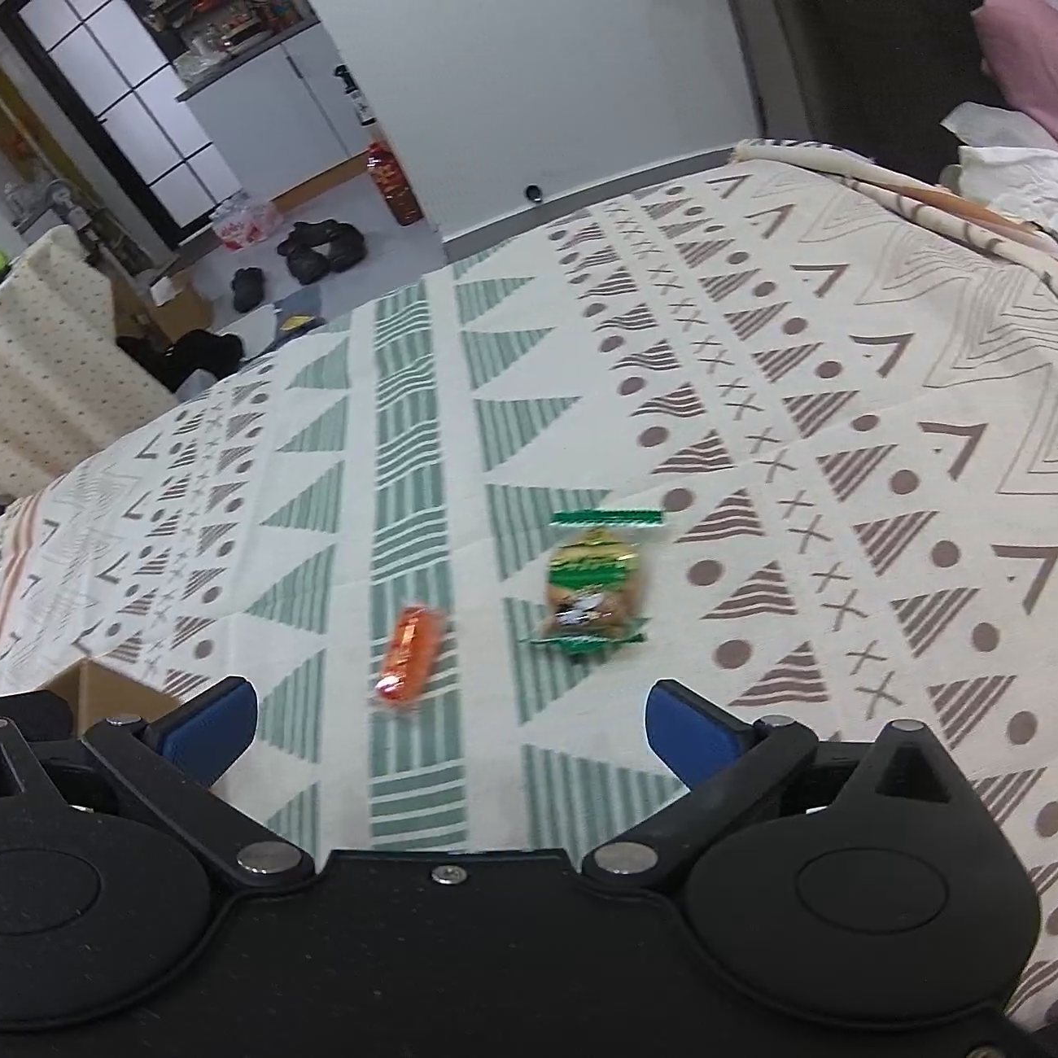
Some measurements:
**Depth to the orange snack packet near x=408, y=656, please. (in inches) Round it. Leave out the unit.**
12

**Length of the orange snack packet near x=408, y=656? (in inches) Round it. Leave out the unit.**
2

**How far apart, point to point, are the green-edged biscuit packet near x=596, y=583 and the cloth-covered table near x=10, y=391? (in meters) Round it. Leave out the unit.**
0.92

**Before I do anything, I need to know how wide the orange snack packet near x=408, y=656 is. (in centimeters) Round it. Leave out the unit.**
3

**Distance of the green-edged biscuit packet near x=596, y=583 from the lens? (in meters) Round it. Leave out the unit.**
0.28

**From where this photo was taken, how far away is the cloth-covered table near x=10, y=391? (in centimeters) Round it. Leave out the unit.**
75

